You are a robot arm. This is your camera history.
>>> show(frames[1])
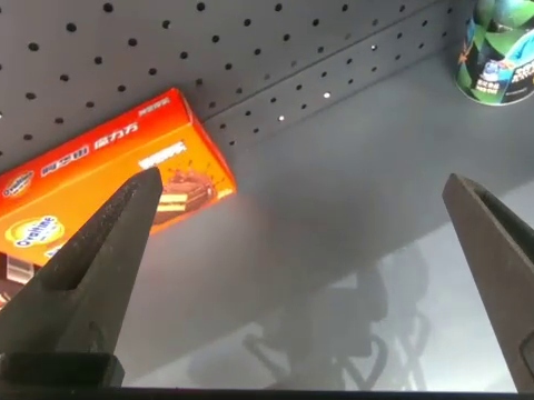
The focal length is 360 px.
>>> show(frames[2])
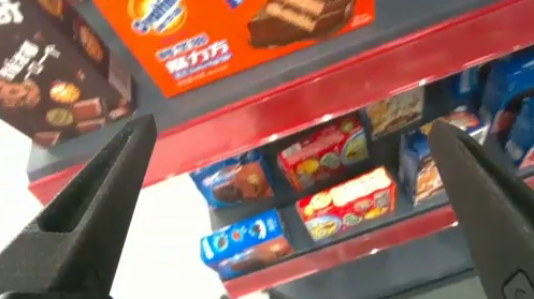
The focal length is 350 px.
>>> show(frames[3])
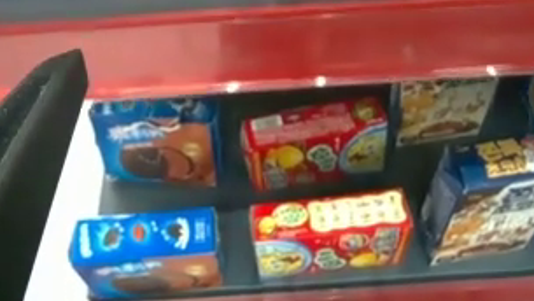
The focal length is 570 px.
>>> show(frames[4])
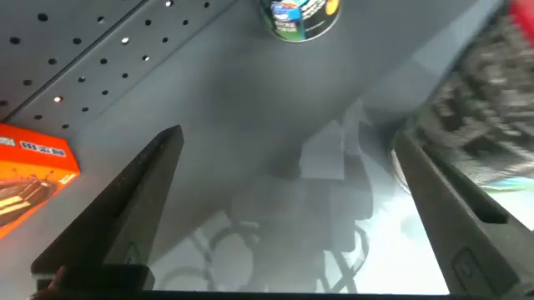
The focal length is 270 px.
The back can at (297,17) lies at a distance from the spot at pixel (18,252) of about 32.1 cm.
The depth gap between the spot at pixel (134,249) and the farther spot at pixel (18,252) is 16.5 cm.
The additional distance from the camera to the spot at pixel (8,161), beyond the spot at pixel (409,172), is 7.9 cm.
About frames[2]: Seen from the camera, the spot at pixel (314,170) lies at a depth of 62.9 cm.
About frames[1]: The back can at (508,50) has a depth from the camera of 25.4 cm.
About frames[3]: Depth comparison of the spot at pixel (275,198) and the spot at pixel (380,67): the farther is the spot at pixel (275,198).
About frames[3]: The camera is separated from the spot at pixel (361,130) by 59.7 cm.
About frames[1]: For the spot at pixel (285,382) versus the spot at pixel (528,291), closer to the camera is the spot at pixel (528,291).
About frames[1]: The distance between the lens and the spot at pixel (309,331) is 26.1 cm.
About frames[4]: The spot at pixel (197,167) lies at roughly 23.1 cm from the camera.
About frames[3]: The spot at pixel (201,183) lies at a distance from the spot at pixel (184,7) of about 41.9 cm.
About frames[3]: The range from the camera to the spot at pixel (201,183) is 65.9 cm.
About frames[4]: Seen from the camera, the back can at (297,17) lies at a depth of 19.8 cm.
